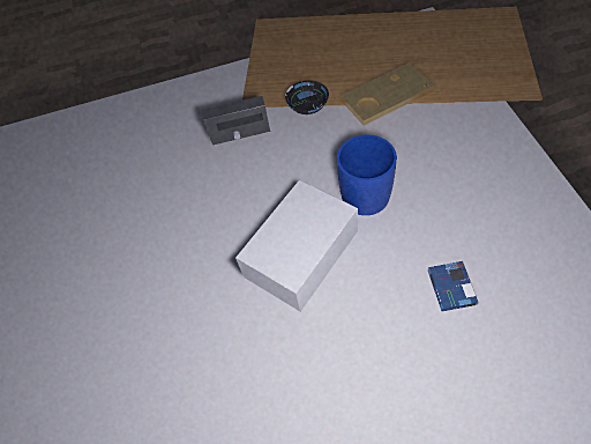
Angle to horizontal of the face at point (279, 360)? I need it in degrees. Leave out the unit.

0

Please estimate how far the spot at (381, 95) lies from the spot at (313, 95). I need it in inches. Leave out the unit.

4.5

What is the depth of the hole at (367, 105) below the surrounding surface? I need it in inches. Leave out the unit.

0.2

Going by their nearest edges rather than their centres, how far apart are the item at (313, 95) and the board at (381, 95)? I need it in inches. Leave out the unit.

0.8

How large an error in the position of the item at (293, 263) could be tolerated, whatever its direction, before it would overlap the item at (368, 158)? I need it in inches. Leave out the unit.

0.7

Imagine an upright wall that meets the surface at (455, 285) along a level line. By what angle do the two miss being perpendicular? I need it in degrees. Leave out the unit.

0

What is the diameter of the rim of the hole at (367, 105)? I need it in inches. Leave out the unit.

1.4

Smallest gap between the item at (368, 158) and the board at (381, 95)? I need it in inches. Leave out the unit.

3.9

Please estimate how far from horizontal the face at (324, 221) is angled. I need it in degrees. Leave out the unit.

0

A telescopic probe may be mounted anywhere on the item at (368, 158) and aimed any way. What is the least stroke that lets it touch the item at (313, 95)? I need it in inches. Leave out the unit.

5.5

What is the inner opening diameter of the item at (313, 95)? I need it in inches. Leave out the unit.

2.5

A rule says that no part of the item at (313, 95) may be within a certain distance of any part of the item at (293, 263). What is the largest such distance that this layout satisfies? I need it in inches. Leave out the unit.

6.6

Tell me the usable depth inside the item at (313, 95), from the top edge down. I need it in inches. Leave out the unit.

0.5

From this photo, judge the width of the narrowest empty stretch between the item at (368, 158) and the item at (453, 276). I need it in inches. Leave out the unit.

4.2

